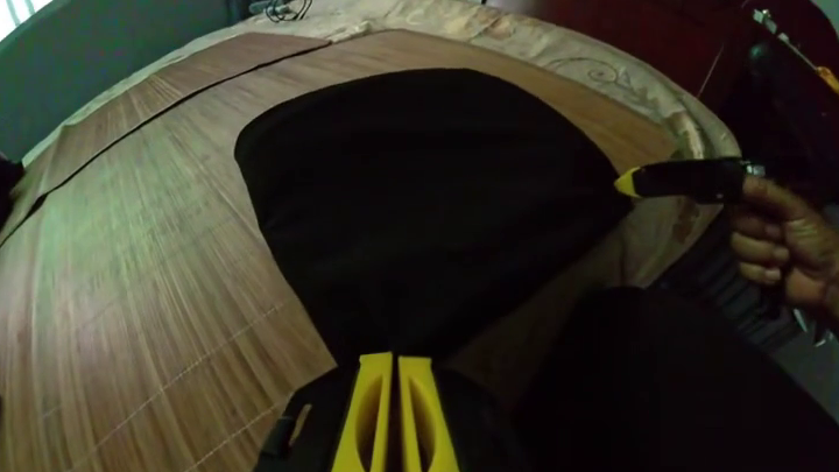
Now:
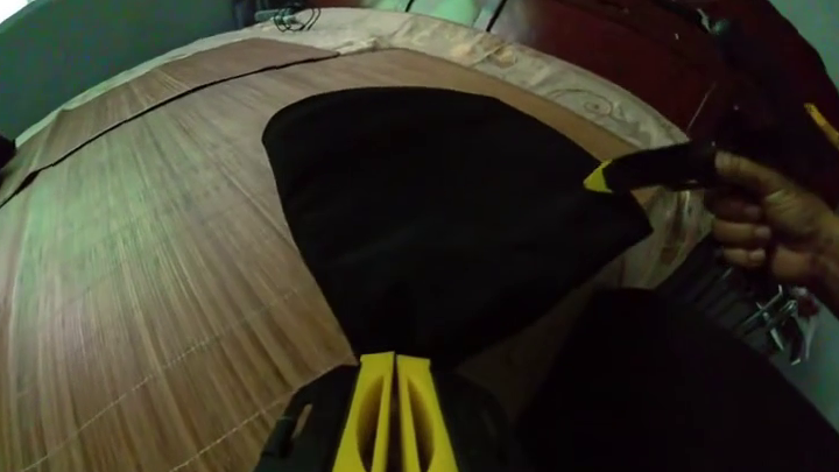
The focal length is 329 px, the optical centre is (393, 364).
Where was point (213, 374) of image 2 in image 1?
[206, 392]
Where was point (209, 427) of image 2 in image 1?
[203, 441]
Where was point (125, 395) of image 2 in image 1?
[134, 413]
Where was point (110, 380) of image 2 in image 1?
[121, 399]
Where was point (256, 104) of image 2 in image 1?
[246, 107]
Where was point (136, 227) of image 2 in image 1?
[136, 250]
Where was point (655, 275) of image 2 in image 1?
[665, 255]
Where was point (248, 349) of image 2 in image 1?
[235, 367]
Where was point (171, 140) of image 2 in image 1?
[166, 154]
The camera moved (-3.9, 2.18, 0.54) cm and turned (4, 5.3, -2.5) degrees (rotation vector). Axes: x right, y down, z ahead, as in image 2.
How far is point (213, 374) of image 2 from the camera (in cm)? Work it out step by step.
Match in image 1: (206, 392)
Lens distortion: too large to triangulate
Estimated depth ≈ 19.3 cm
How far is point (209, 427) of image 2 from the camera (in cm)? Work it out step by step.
Match in image 1: (203, 441)
Lens distortion: too large to triangulate
Estimated depth ≈ 17.6 cm
